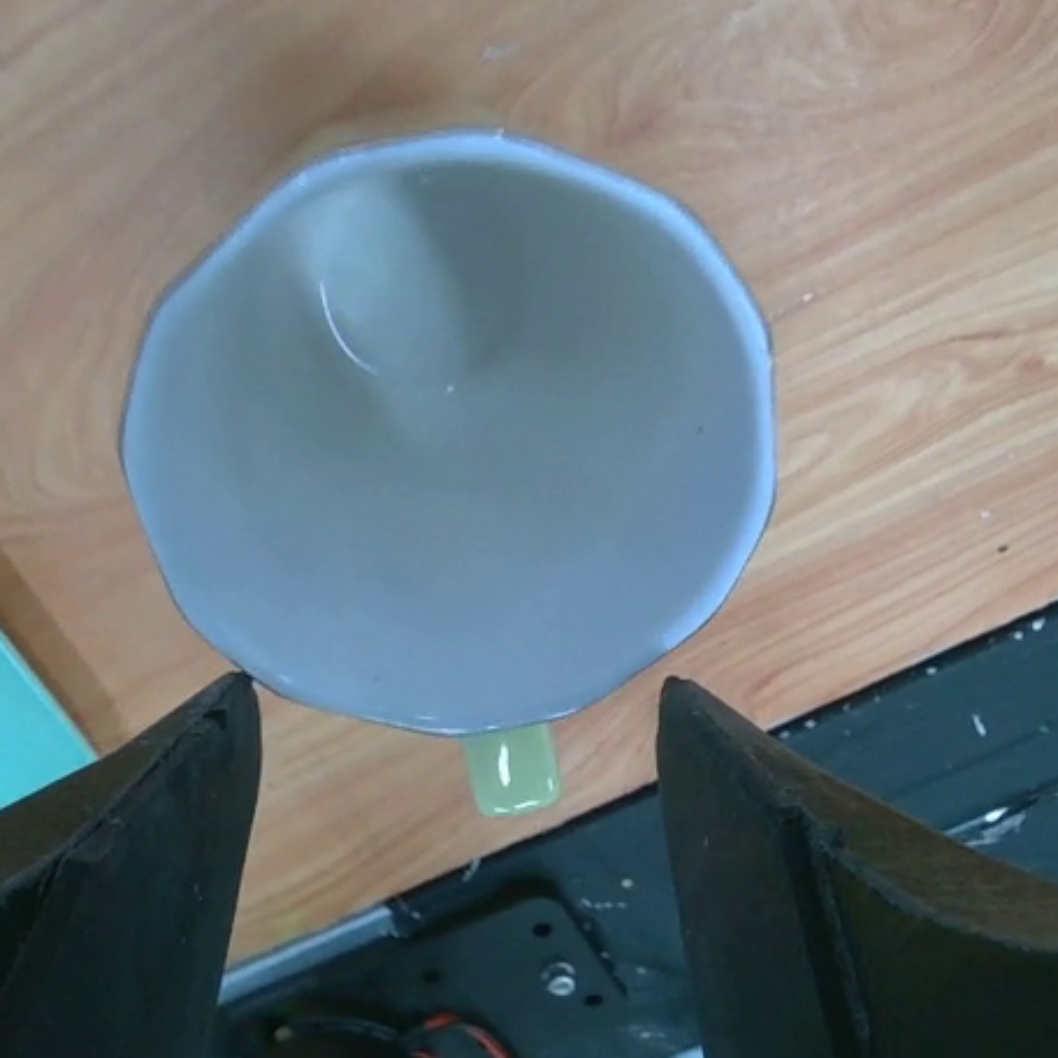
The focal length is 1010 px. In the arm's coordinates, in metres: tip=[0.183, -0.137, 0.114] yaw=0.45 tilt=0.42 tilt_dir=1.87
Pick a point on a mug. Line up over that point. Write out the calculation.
Mug: pixel (465, 597)
Where the gripper would land: (456, 683)
Offset right in the image ≈ 0.002 m
Offset up in the image ≈ 0.010 m
Image right, in the arm's axes = (cos(yaw), sin(yaw)) = (cos(0.45), sin(0.45)) = (0.900, 0.435)
Image up, in the arm's axes = (-sin(yaw), cos(yaw)) = (-0.435, 0.900)
Move = offset right × image right + offset up × image up = 0.002 × (0.900, 0.435) + 0.010 × (-0.435, 0.900) = (-0.003, 0.010) m
Goal = tip + move = (0.183, -0.137) + (-0.003, 0.010) = (0.180, -0.127) m
Distance to move = √((-0.003)² + 0.010²) = 0.010 m
Lined up before moving (within 0.02 m)? 0.010 < 0.02, so yes
